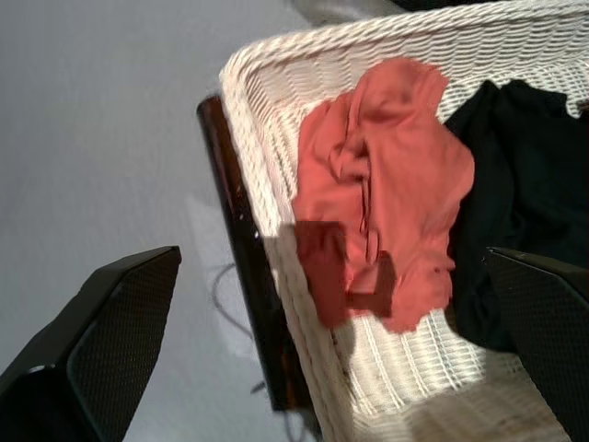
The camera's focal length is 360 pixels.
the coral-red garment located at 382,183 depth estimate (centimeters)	23.5
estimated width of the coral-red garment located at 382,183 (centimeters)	12.3
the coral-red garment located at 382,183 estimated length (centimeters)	20.6
